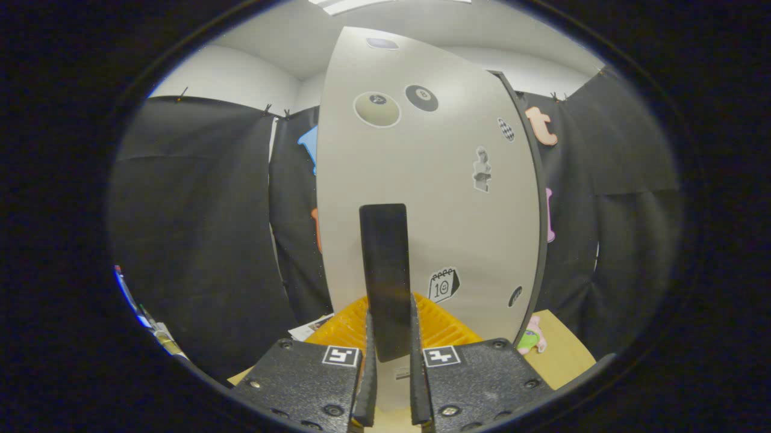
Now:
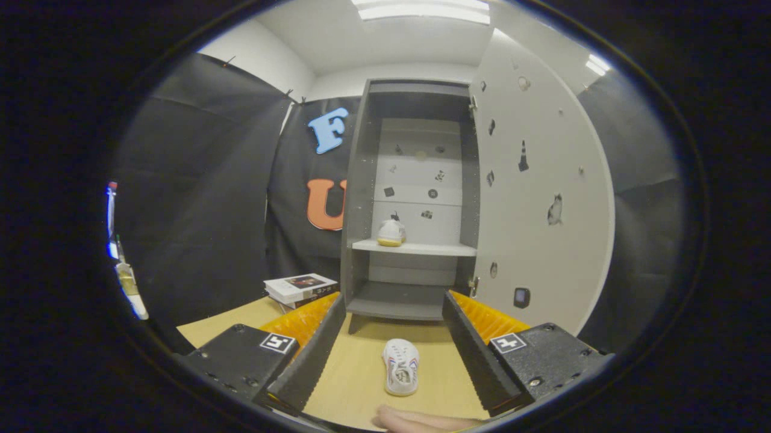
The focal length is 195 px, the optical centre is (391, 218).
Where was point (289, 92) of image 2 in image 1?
[268, 108]
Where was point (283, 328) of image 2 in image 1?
on the gripper
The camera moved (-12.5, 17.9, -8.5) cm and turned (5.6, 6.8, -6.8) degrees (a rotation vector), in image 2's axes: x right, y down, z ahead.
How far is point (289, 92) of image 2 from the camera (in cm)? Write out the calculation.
Same point in image 1: (268, 108)
Lens distortion: too large to triangulate
Depth ~ 89.8 cm
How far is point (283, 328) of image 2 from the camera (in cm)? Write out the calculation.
Same point in image 1: it moves with the camera, so can't triangulate
Depth ~ 7.8 cm
